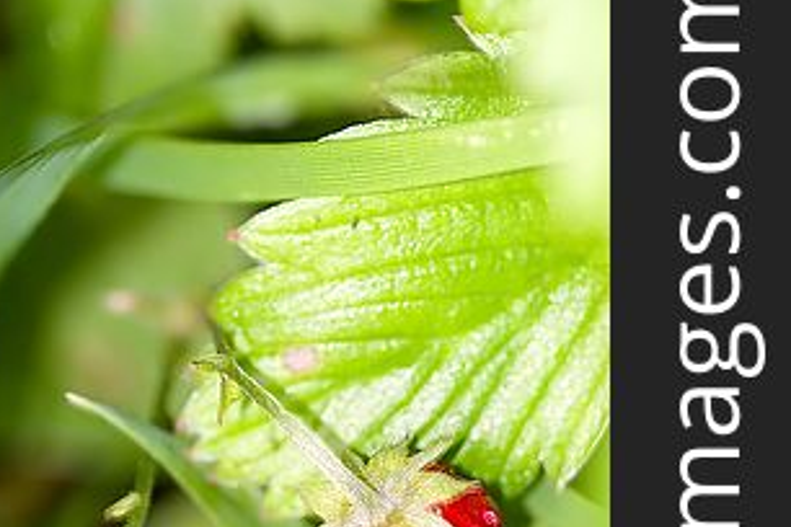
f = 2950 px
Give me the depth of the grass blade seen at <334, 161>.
About 17.8 cm.

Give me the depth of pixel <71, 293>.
About 23.7 cm.

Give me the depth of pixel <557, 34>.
About 18.3 cm.

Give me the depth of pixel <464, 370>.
About 18.3 cm.

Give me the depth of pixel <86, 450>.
About 23.4 cm.

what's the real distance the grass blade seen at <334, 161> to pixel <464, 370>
About 1.6 cm.

